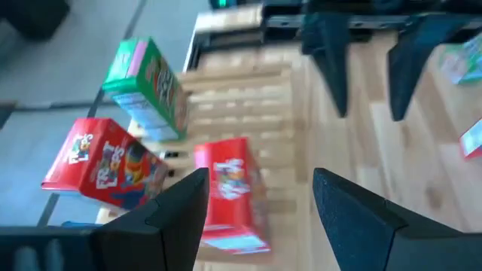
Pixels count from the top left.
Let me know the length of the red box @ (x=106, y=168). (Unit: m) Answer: 0.120
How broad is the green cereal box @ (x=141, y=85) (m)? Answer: 0.074
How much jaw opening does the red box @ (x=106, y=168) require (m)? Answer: 0.071
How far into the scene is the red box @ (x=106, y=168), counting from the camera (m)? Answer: 0.223
